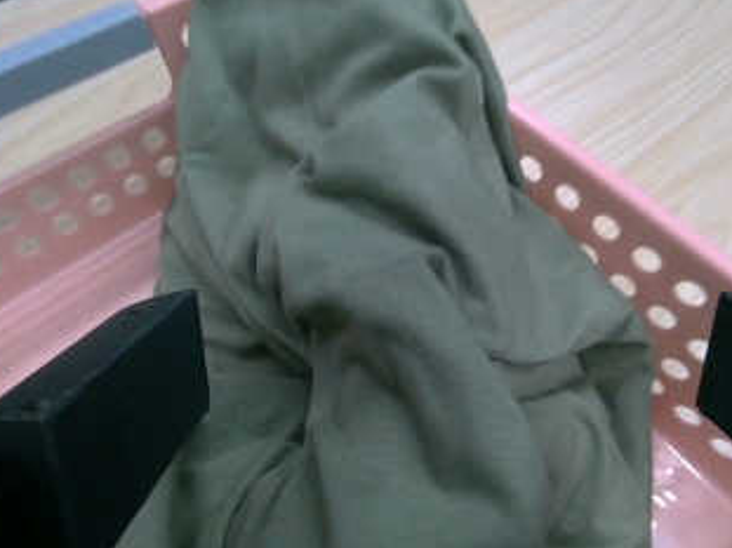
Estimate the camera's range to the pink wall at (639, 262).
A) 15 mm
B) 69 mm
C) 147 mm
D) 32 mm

C

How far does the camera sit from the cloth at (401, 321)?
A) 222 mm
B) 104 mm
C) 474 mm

B

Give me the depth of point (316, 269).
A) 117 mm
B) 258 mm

A

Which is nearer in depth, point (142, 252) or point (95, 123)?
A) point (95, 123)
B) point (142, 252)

B

